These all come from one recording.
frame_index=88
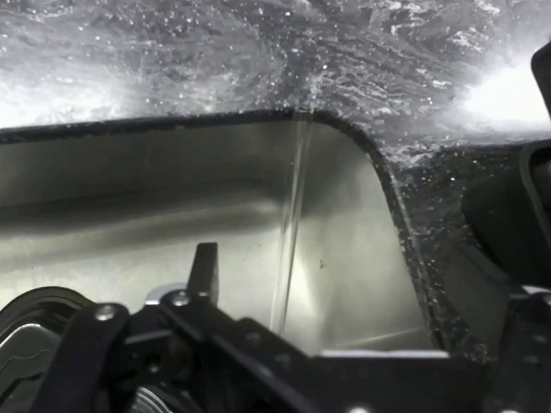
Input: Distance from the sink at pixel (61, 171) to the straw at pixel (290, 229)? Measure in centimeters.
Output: 16.1
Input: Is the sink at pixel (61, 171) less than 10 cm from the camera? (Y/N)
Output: N
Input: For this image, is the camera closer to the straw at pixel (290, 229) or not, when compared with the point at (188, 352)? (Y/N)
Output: N
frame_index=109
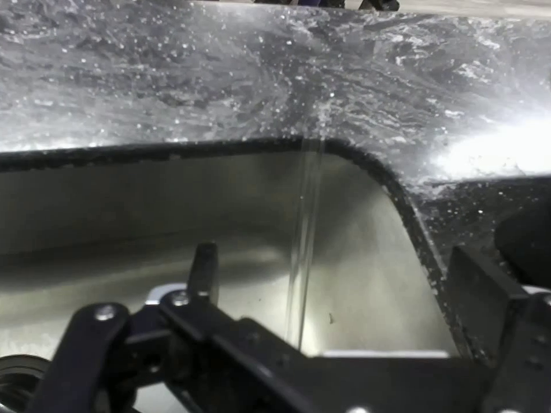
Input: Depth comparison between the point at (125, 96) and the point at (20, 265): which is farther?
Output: point at (20, 265)
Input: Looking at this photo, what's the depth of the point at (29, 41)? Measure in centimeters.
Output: 16.9
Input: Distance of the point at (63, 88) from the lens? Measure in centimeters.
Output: 16.4
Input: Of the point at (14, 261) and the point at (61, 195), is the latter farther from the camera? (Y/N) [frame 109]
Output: N
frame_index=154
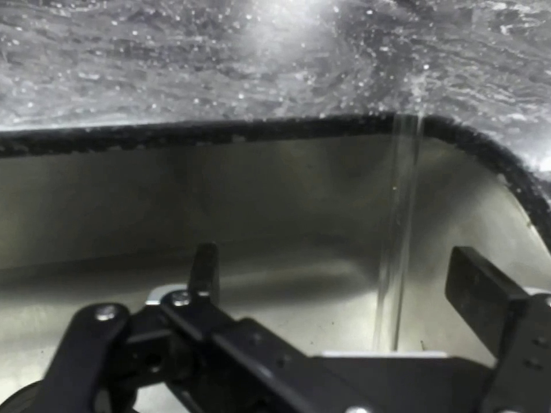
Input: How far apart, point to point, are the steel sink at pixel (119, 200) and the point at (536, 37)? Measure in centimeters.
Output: 19.7
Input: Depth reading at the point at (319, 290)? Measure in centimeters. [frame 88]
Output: 31.0
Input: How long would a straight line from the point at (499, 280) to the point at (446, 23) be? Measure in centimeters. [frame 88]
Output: 19.0
